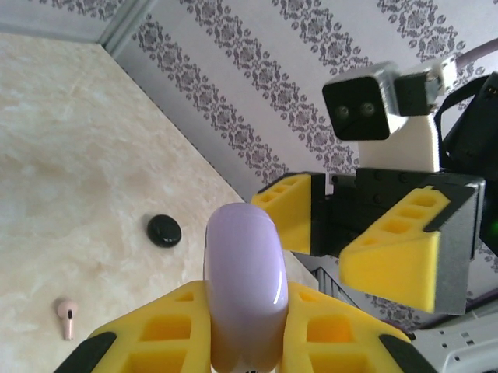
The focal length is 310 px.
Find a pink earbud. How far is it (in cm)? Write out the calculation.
Pixel: (68, 307)
Endpoints: (64, 332), (68, 300)
Size in pixels = √((68 - 64)² + (332 - 300)²) = 32 px
True size ≈ 2.6 cm
Depth = focal length × true size / size in pixels = 310 × 2.6 / 32 = 25.2 cm
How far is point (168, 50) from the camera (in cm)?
67.6
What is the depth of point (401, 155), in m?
0.188
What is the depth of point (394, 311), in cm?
76.0
